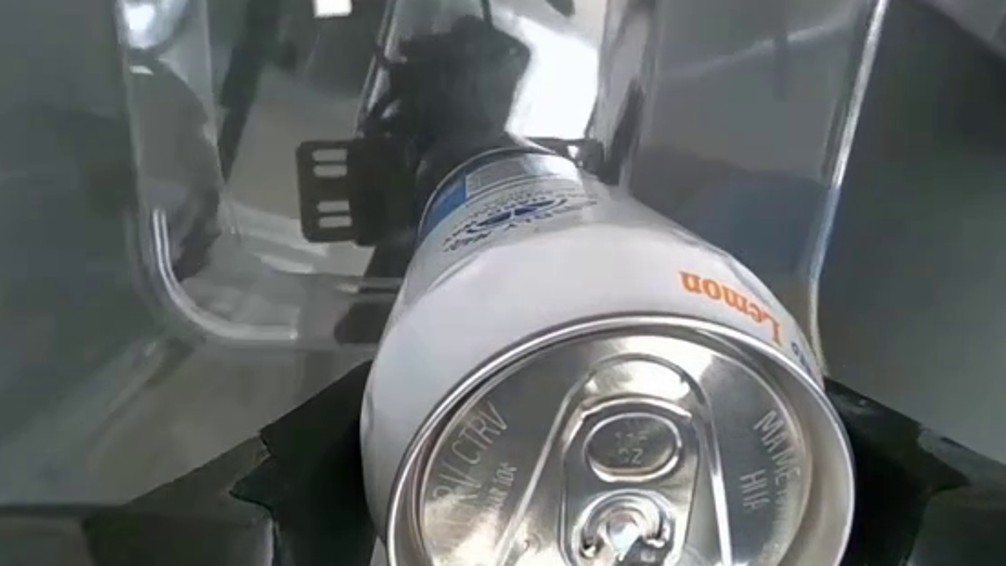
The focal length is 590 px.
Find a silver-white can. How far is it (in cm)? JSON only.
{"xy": [607, 455], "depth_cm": 6.9}
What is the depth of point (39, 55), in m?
0.160
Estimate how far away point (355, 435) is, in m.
0.080
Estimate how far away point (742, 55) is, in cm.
17.8
